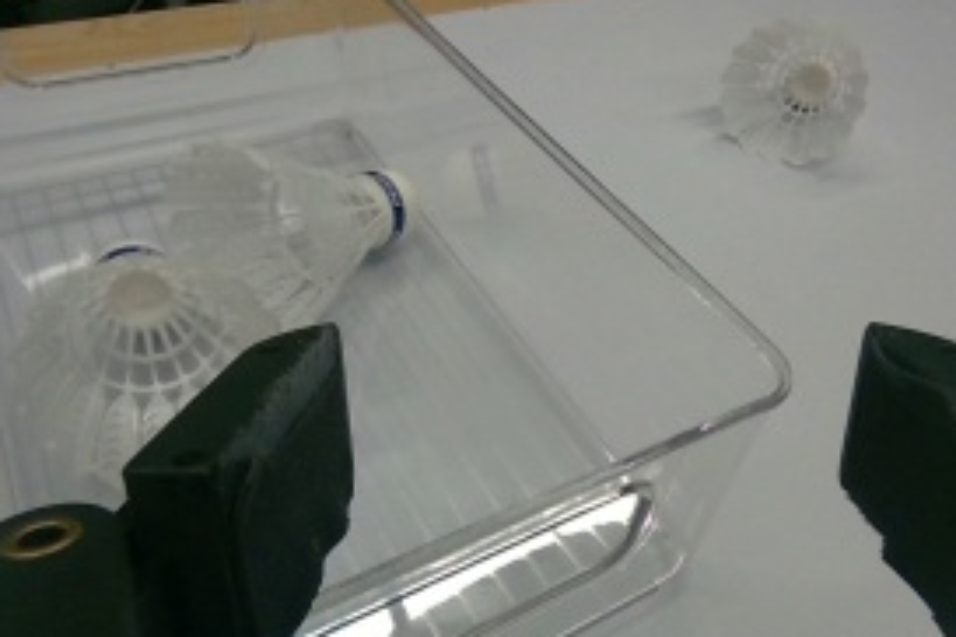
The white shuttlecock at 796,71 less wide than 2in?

no

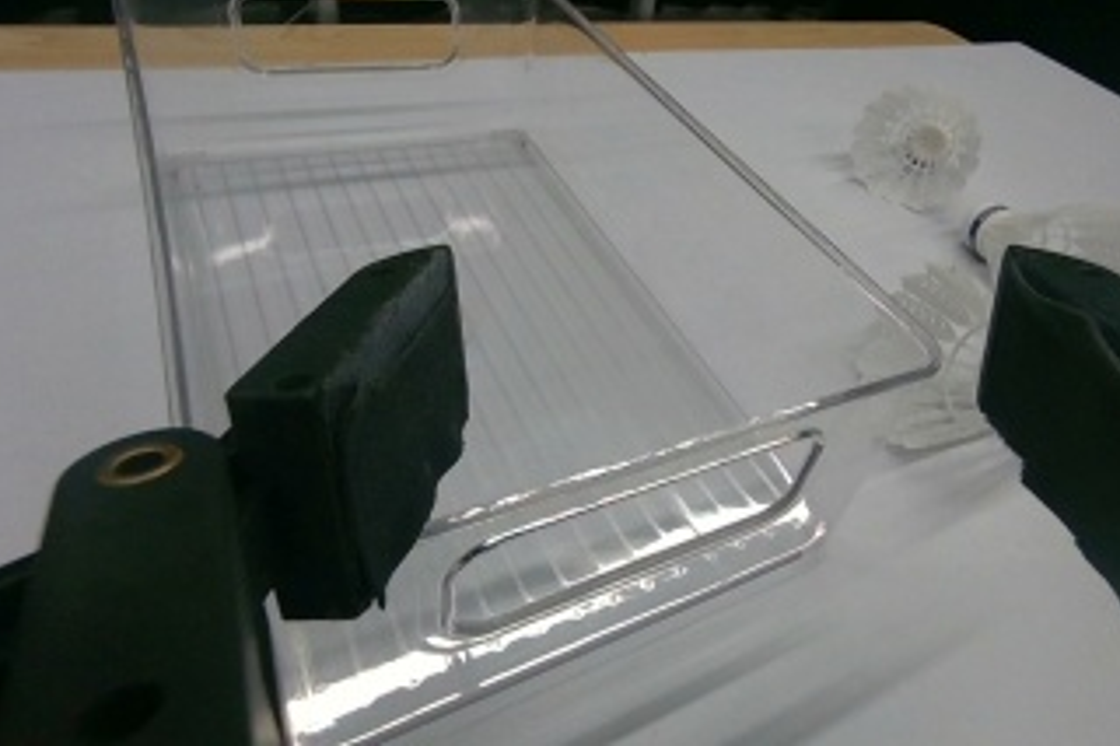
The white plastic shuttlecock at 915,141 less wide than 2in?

no

